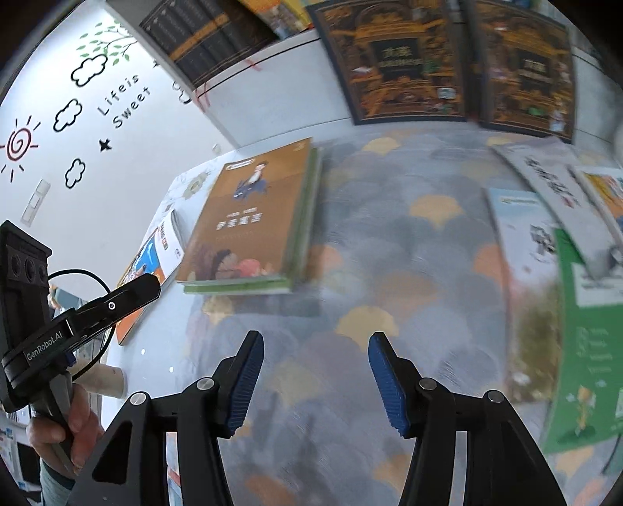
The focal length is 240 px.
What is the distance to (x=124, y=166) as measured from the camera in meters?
1.007

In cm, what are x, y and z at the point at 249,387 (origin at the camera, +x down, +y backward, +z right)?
(4.8, -9.2, -2.7)

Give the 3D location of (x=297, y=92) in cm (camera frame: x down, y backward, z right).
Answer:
(-32.5, -33.7, -2.9)

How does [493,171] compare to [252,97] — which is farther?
[252,97]

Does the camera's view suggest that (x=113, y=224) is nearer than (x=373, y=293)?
No

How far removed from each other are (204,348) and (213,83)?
463mm

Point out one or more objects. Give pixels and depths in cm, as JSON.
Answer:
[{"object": "patterned tablecloth", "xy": [389, 253], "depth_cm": 23.1}]

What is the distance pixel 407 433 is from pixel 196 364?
0.287m

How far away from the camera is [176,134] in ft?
4.259

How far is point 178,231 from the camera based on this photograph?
0.416 metres

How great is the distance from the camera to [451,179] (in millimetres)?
237

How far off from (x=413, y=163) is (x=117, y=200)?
1.516 metres

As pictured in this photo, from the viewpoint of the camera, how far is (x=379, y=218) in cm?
25.3

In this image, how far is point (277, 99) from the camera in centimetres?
35.5

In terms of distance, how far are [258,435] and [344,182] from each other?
12.55 inches

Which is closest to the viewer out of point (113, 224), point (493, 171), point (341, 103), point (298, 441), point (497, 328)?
point (497, 328)

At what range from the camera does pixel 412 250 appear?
0.223 metres

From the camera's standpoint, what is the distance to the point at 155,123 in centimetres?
112.3
